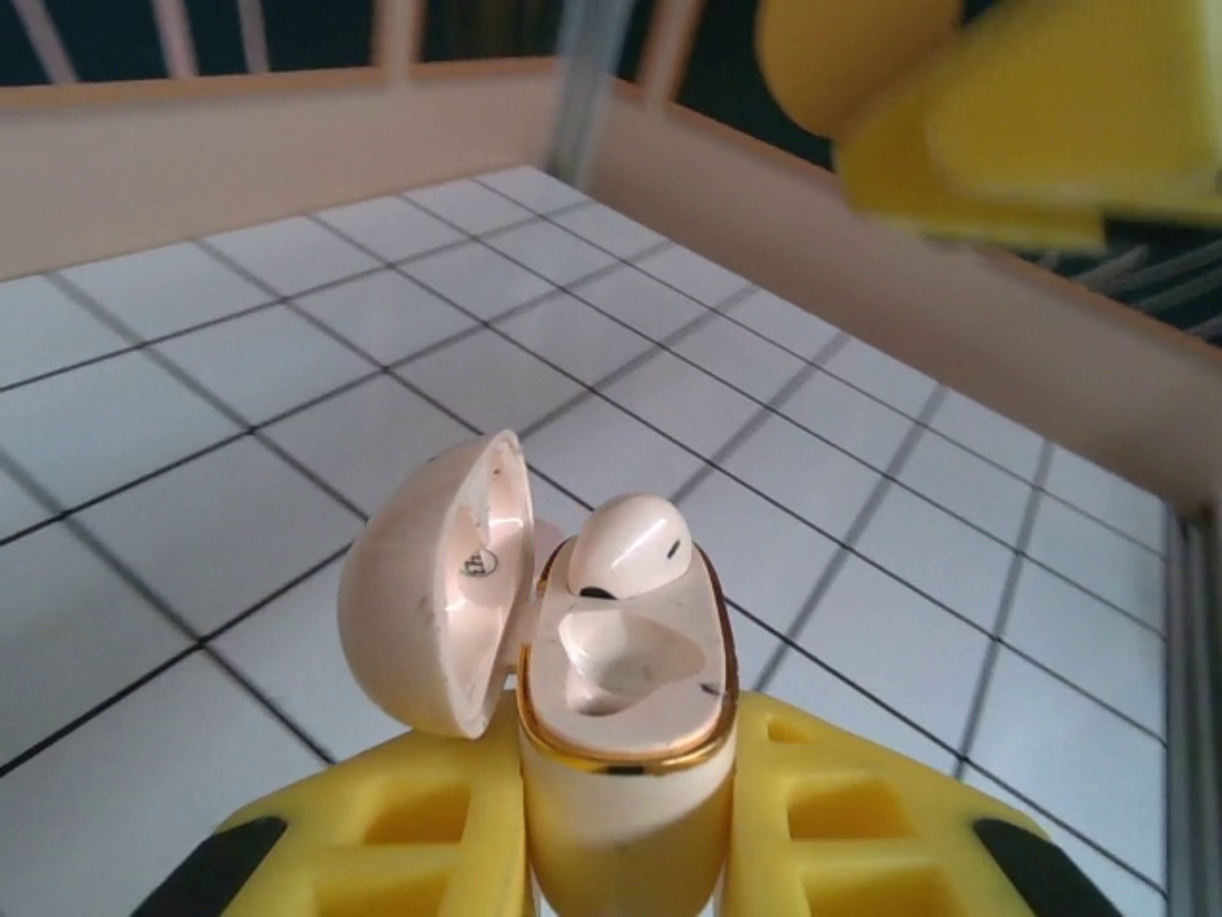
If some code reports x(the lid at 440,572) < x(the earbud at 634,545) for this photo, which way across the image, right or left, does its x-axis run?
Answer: right
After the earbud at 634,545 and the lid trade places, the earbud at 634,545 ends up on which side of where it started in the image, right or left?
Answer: left
